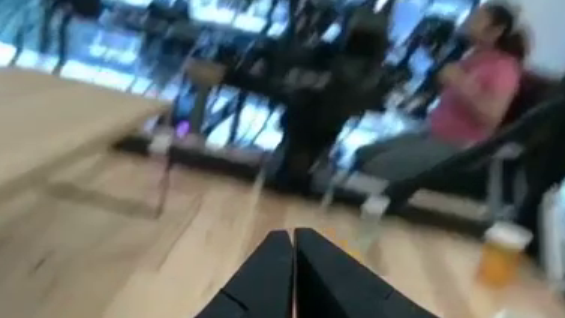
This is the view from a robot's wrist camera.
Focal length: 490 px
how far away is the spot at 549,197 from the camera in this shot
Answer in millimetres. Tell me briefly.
Estimated at 741 millimeters.
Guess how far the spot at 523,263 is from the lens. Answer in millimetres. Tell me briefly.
735 millimeters from the camera.
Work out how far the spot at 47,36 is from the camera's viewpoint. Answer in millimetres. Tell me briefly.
3991 millimeters, roughly.
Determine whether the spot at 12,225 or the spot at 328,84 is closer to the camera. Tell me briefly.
The spot at 12,225, I think.
